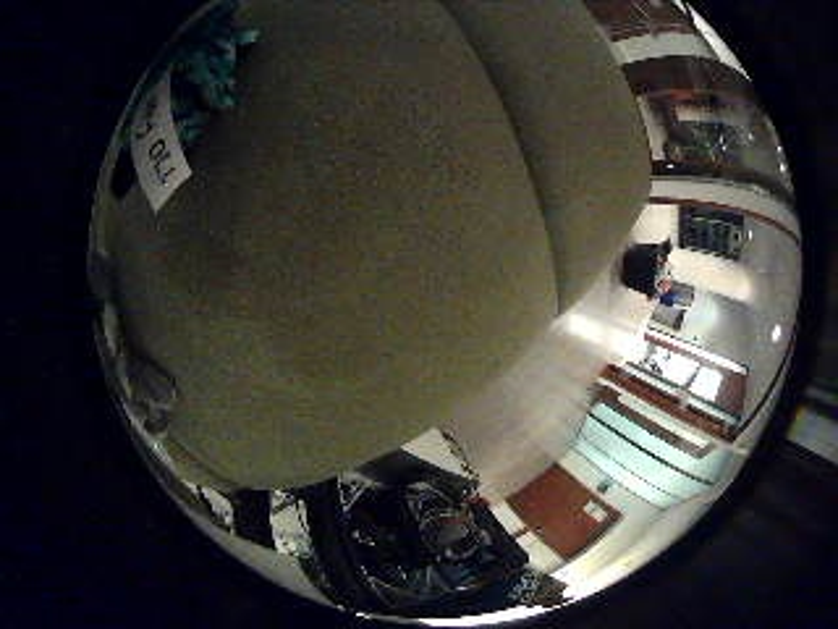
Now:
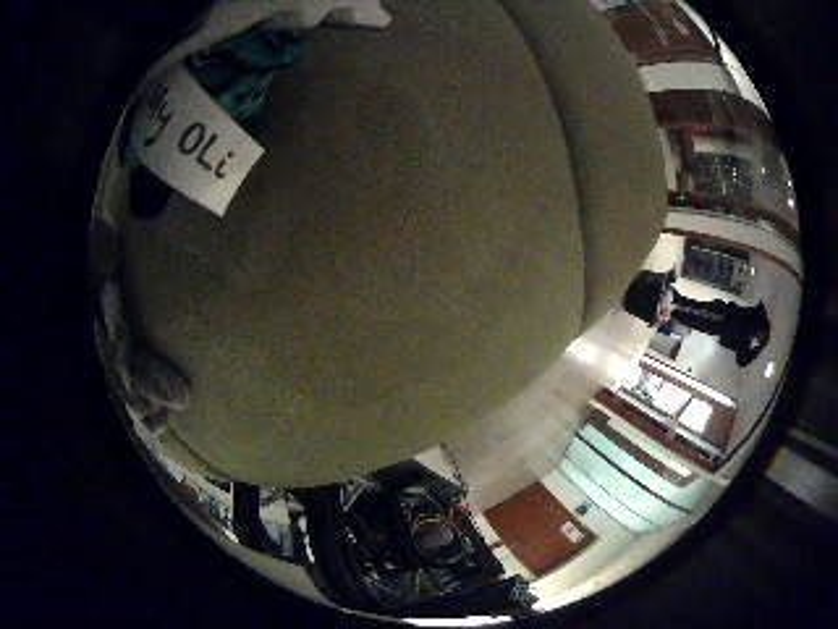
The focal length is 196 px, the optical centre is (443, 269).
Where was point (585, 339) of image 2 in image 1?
[586, 317]
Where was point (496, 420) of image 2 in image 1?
[505, 405]
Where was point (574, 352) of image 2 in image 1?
[576, 331]
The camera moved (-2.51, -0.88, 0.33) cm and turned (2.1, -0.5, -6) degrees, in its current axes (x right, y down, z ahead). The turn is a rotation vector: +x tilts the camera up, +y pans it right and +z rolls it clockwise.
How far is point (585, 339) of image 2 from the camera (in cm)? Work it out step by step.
Same point in image 1: (586, 317)
Lens distortion: too large to triangulate
Estimated depth ≈ 115.7 cm
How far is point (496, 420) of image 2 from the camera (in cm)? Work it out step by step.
Same point in image 1: (505, 405)
Lens distortion: too large to triangulate
Estimated depth ≈ 97.4 cm
